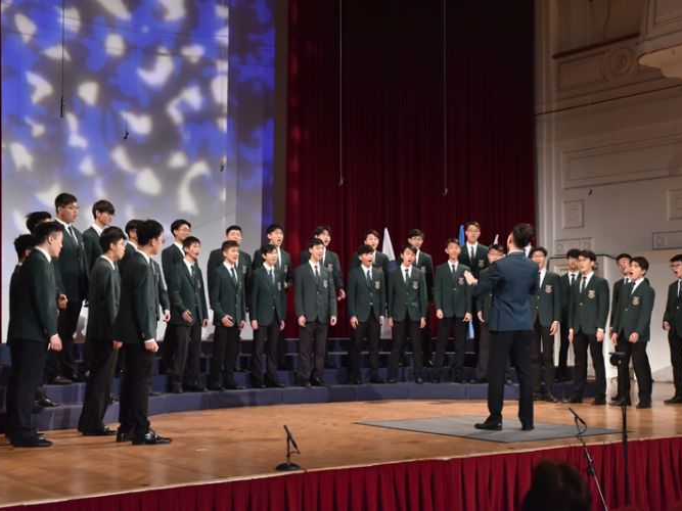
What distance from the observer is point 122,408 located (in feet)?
16.4

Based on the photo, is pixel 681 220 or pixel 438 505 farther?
pixel 681 220

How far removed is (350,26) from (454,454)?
6929mm

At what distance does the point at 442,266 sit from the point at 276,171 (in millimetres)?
2587

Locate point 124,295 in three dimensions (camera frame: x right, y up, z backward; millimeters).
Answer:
(-1158, -216, -4849)

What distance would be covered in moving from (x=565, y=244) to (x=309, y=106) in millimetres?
3679

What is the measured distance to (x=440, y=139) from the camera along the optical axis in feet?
35.6

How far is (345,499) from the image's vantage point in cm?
374

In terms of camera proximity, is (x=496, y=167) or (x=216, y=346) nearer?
(x=216, y=346)

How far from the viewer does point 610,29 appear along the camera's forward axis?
10695mm

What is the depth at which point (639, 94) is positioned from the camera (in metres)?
10.3

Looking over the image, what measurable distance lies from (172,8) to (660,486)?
6639 mm

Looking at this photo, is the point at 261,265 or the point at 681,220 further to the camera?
the point at 681,220

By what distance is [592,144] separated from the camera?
10.9 m

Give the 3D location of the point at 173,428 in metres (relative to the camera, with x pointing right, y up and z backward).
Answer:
(-1.03, -1.07, -5.57)

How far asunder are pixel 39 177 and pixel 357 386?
11.1 ft

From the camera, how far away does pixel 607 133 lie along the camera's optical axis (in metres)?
10.7

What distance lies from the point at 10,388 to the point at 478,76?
7786 mm

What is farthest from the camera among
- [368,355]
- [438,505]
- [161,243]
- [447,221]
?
[447,221]

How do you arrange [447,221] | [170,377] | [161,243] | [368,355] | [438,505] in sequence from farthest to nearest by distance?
[447,221] > [368,355] > [170,377] > [161,243] > [438,505]

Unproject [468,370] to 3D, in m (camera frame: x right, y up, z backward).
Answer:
(1.18, -1.06, -8.29)

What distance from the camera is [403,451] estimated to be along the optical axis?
4.36 meters

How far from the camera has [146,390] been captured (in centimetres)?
487
